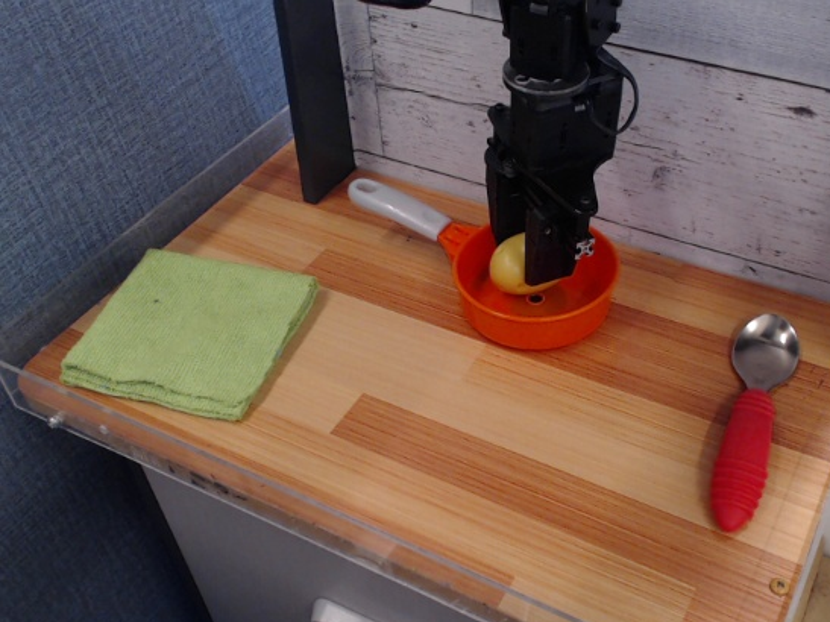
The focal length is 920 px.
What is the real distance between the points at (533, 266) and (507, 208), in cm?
4.6
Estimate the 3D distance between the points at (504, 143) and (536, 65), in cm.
7.2
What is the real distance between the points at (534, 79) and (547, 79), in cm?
0.6
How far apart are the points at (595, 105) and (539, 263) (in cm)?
8.1
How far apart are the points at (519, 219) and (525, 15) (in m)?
0.129
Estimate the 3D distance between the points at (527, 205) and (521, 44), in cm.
10.9
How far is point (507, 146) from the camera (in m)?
0.464
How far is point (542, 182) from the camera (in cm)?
44.1
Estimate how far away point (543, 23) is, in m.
0.398
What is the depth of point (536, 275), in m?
0.473
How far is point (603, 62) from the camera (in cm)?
43.3
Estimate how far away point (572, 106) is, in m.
0.428
